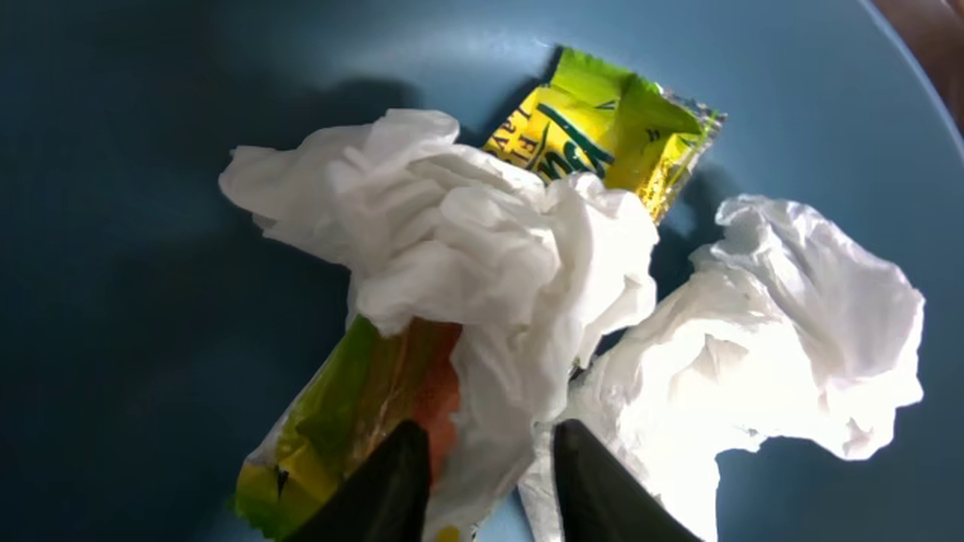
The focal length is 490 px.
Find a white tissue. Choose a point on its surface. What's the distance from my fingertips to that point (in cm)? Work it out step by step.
Where the fingertips would meet: at (481, 445), depth ≈ 9.5 cm
White tissue: at (771, 353), depth ≈ 9.7 cm
Forward = object depth - fingertip depth = 9.7 - 9.5 = 0.2 cm
Right of the fingertips ≈ 5.8 cm
Down from the fingertips ≈ -1.8 cm
Distance = √(forward² + right² + down²) = √(0.2² + 5.8² + (-1.8)²) = 6.1 cm
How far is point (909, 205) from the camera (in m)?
0.108
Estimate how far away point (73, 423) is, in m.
0.095
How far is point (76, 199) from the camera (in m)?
0.086
